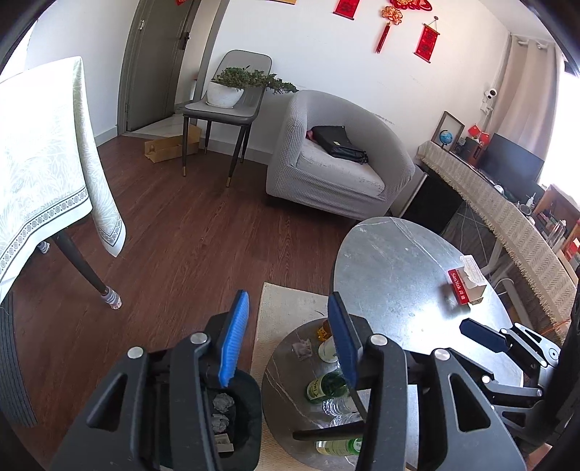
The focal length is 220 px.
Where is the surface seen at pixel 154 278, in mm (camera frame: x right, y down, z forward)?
(-493, 141, 711)

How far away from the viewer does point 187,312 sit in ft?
2.18

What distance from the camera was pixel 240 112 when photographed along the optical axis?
1093mm

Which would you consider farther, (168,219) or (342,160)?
(342,160)

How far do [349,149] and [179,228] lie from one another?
3.226 feet

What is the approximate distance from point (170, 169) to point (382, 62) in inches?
64.21

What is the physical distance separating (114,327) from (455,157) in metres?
1.98

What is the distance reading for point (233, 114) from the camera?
1.03 metres

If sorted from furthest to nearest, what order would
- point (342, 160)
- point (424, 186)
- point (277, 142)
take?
point (424, 186) > point (342, 160) > point (277, 142)

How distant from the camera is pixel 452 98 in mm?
1116

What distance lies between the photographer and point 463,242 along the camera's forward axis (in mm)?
1349

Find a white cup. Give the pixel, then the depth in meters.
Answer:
[328,351], 0.521 meters

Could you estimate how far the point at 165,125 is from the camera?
1840mm

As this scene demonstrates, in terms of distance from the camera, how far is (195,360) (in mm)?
66

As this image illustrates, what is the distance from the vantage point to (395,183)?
1.05 meters

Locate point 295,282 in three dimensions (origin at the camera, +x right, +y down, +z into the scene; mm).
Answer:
(33, 173, 911)

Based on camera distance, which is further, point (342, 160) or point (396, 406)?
point (342, 160)

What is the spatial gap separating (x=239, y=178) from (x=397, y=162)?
0.97m
